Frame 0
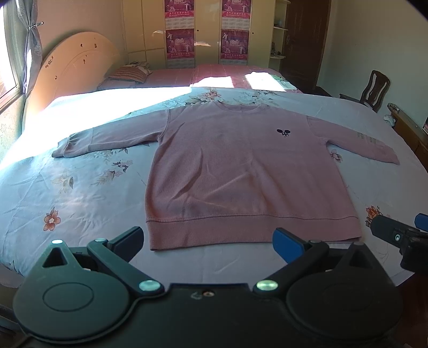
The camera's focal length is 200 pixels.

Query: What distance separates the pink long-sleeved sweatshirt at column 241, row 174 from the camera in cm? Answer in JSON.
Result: {"result_cm": 45.4}
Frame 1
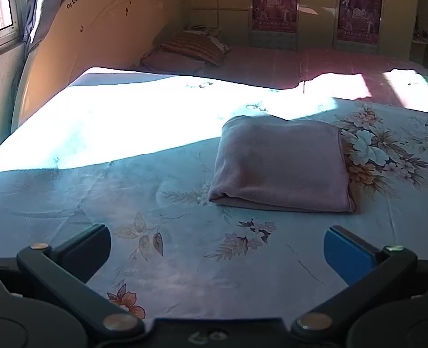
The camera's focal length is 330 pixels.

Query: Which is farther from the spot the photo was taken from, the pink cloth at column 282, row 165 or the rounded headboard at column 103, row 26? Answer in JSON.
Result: {"result": "rounded headboard"}
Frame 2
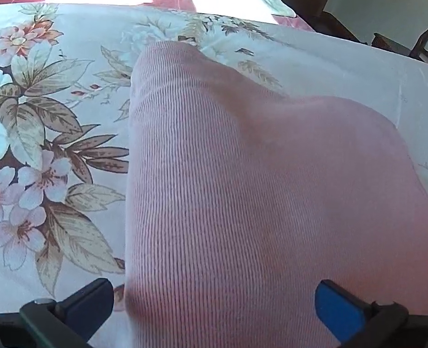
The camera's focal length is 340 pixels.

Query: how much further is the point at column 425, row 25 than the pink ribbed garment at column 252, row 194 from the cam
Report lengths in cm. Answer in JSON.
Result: {"result_cm": 193.0}
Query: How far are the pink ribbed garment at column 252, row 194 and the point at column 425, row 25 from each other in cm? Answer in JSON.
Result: {"result_cm": 278.6}
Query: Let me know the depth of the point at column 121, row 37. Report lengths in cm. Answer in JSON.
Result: {"result_cm": 34.6}
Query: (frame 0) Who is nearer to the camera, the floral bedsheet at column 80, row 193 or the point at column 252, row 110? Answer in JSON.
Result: {"result": "floral bedsheet at column 80, row 193"}
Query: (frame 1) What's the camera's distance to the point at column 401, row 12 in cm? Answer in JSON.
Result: {"result_cm": 230.2}
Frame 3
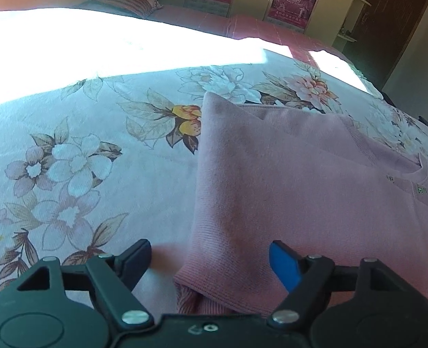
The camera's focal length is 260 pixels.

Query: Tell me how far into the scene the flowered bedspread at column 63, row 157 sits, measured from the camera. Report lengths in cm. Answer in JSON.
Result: {"result_cm": 18.1}
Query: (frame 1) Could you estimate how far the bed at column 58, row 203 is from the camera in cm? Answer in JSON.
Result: {"result_cm": 52.6}
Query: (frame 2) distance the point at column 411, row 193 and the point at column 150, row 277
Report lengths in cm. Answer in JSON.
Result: {"result_cm": 20.5}
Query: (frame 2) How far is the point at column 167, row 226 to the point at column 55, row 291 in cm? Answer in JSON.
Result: {"result_cm": 7.5}
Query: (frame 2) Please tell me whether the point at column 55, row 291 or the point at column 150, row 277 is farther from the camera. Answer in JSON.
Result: {"result": "point at column 55, row 291"}
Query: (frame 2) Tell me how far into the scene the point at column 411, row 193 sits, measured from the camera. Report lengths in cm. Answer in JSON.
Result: {"result_cm": 23.2}
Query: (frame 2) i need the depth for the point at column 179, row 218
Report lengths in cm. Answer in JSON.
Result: {"result_cm": 15.4}
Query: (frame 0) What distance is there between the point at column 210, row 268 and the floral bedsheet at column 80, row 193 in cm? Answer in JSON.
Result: {"result_cm": 34.9}
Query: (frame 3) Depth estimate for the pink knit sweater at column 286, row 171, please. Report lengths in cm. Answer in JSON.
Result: {"result_cm": 21.1}
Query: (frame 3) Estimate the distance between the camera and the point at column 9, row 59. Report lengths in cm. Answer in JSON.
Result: {"result_cm": 24.9}
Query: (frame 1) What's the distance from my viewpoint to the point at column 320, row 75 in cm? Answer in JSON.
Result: {"result_cm": 171.9}
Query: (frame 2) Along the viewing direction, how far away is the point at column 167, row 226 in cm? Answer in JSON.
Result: {"result_cm": 15.1}
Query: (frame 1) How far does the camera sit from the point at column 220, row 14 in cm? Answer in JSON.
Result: {"result_cm": 264.6}
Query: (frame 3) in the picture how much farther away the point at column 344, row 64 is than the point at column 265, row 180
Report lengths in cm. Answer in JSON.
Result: {"result_cm": 113.0}
